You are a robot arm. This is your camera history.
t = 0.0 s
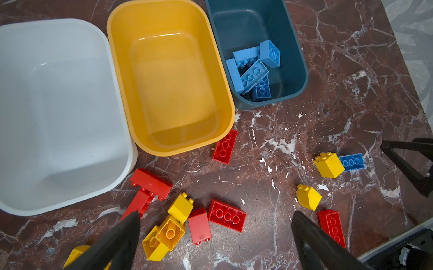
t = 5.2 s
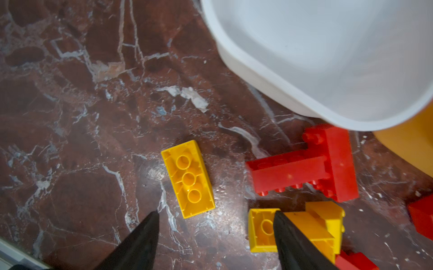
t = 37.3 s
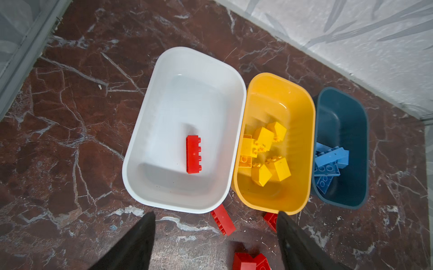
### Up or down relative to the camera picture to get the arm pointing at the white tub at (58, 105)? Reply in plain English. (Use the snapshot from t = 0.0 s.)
To point right at the white tub at (58, 105), the image-frame shift for the gripper is up.

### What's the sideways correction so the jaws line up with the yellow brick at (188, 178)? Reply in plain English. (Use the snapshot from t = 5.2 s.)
Laterally, the yellow brick at (188, 178) lies away from the gripper tips by 24mm left.

